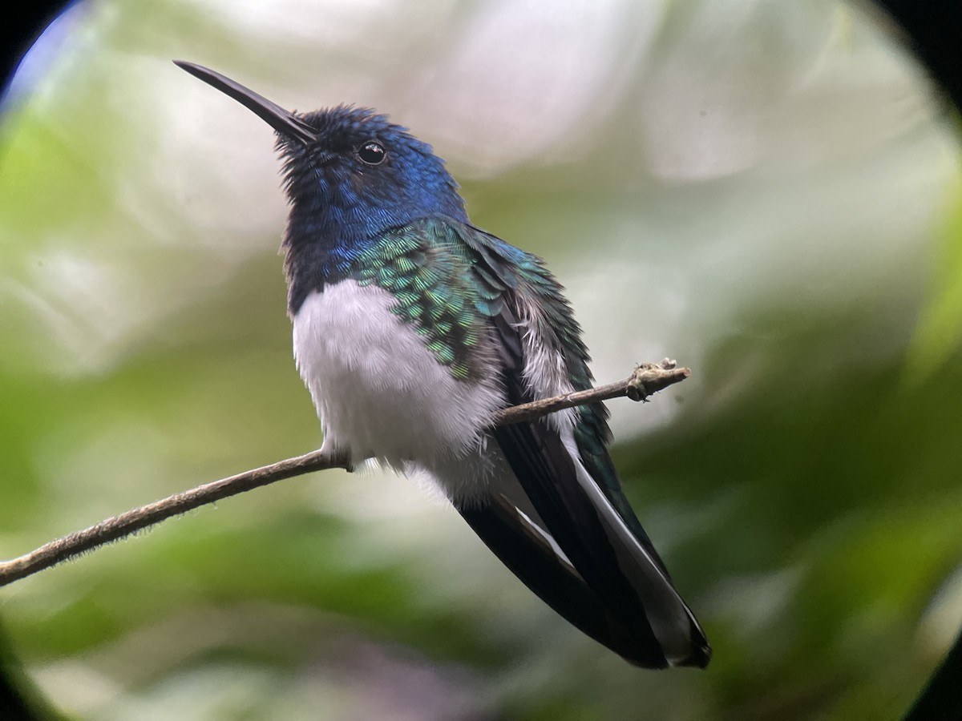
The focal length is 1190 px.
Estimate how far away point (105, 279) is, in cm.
16.1
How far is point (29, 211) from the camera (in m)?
0.162
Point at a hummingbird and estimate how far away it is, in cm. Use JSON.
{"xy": [453, 368], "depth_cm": 15.2}
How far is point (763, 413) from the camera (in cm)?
15.4
